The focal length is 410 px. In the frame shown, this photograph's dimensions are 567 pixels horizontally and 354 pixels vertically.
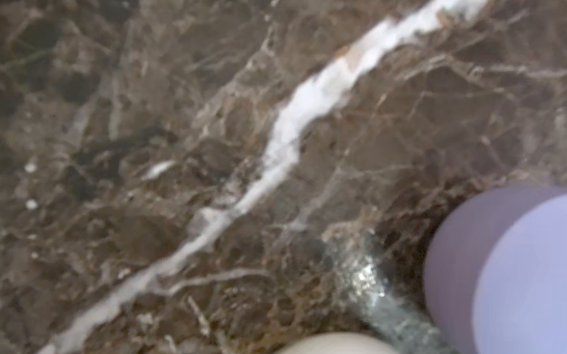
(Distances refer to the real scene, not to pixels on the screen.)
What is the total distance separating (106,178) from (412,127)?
6.8 centimetres

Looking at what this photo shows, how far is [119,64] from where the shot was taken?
84 millimetres

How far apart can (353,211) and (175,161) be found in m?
0.041

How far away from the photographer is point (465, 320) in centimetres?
8.0

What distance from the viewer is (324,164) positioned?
9.3 cm

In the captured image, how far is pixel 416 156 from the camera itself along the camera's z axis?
9.7cm

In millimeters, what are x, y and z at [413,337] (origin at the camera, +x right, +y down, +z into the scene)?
(33, 39, 101)

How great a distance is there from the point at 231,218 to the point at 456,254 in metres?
0.049

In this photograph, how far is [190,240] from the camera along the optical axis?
0.290 ft

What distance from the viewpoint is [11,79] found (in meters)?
0.080

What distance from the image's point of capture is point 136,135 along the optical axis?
8.5 centimetres

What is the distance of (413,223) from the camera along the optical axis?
0.099 meters

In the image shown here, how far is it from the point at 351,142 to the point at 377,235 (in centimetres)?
2.2

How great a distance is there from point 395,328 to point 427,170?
3.7cm

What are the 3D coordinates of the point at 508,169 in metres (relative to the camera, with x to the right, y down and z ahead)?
(0.054, -0.001, 0.102)

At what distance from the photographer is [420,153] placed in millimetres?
98

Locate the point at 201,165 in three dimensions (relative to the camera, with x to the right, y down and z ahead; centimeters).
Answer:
(-1.8, -0.2, 8.8)

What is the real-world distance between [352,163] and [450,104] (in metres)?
0.026
